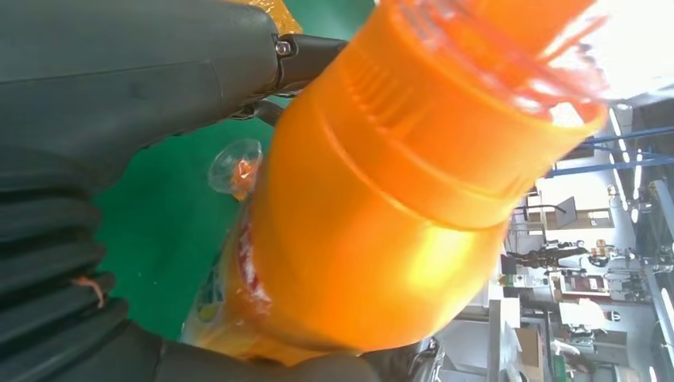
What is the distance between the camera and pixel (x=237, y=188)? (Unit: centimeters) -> 33.8
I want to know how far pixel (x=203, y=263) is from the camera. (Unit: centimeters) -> 31.7
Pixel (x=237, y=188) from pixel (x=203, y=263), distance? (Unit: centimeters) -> 7.8
